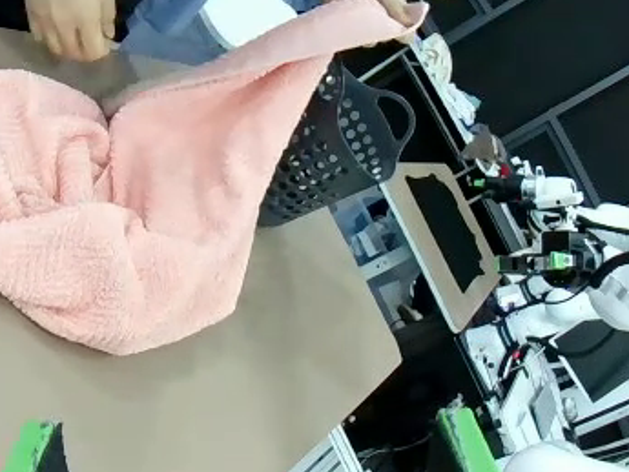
Taking 10 inches as the threshold, is the towel @ (108, 208) beyond it from the camera? True or false?
true
How far from the camera would you say point (195, 359) is? I need it in inches.
It's roughly 27.2 inches from the lens.
Which is closer to where the photo was taken from, point (525, 465) or point (608, 17)?
point (525, 465)
